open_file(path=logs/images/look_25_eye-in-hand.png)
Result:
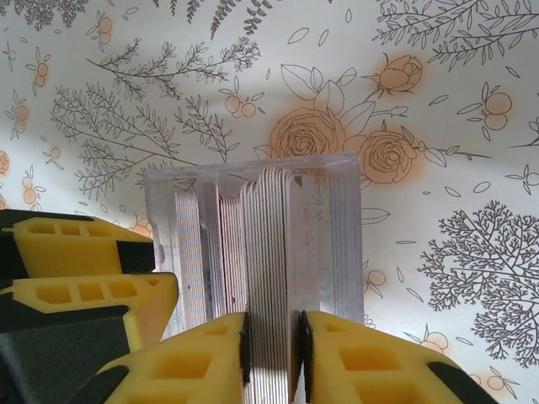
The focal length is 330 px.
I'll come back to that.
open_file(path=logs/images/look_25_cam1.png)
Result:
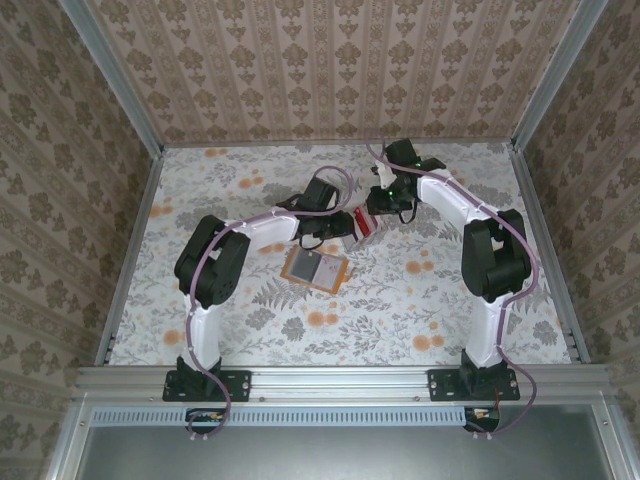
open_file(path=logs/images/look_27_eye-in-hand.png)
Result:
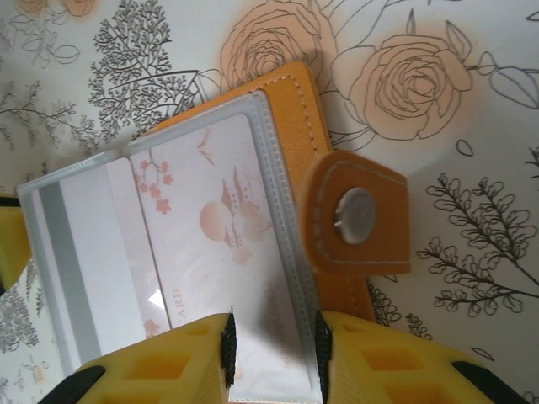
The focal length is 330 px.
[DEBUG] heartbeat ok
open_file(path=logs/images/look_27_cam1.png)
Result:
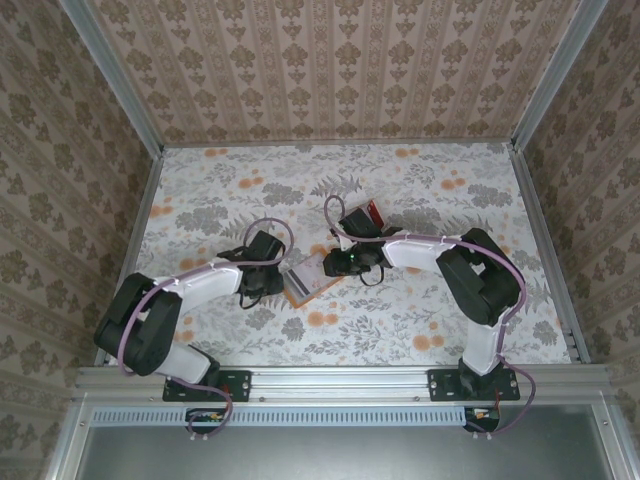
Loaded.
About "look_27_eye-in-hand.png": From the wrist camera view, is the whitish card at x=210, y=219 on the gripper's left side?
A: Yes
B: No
A
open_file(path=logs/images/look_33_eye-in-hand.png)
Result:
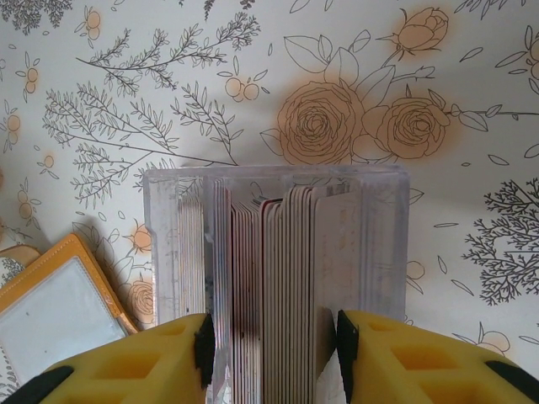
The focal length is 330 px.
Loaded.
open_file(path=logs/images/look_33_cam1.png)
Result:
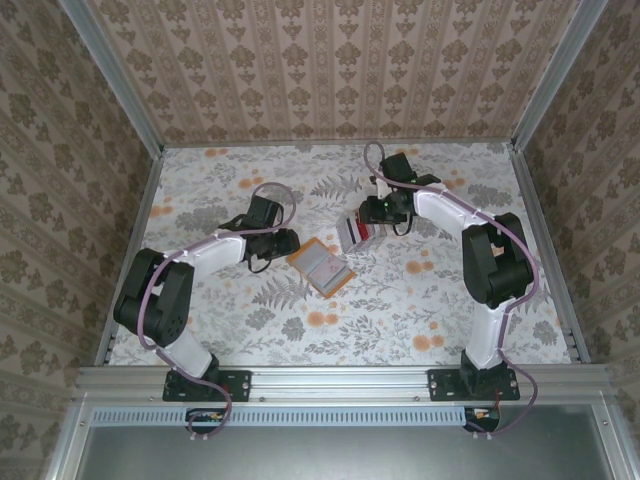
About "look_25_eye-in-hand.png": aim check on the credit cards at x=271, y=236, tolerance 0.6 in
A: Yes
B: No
B
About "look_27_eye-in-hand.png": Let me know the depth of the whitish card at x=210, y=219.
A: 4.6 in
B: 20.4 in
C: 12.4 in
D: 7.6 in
A
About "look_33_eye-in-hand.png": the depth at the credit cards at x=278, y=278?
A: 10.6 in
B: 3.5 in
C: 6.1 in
B
